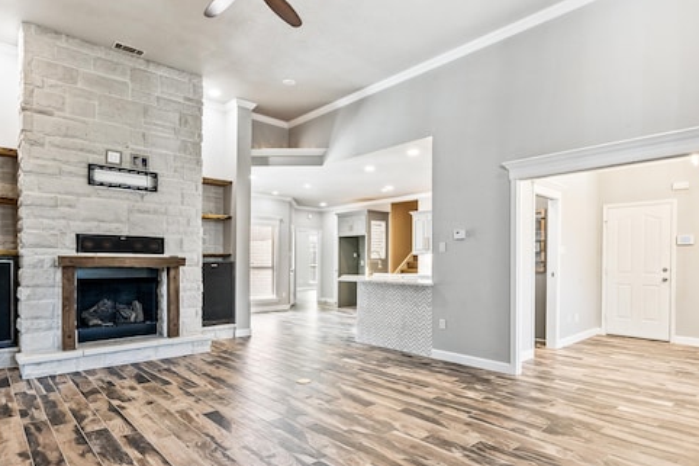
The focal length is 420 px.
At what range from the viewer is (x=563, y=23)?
421 centimetres

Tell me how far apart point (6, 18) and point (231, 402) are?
4.53 m

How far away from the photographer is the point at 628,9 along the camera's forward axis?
151 inches

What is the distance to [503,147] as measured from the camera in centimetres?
457

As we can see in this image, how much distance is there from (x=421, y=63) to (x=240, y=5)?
7.34 feet

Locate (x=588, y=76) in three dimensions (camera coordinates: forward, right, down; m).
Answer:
(4.01, 2.18, -1.42)

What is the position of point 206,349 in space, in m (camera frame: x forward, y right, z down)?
(5.29, -1.84, 1.50)

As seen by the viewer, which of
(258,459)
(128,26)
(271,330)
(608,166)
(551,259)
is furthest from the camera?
(271,330)

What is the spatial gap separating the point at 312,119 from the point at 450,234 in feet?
11.3

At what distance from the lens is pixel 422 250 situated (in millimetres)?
8960

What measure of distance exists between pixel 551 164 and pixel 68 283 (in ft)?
16.8

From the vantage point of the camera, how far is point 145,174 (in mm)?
5210

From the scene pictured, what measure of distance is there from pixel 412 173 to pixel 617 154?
414cm

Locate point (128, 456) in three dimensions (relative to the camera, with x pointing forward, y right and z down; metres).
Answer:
(2.40, -1.32, 1.34)

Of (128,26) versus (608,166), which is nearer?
(608,166)

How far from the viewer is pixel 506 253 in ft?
14.7

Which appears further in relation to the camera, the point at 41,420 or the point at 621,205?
the point at 621,205

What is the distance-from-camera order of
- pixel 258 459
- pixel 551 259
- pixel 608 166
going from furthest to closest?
pixel 551 259 > pixel 608 166 > pixel 258 459

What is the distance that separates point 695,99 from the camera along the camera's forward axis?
3436 millimetres

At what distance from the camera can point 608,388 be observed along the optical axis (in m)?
3.89

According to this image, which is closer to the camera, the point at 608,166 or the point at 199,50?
the point at 608,166

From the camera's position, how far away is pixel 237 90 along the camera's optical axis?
248 inches

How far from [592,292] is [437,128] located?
3.91m
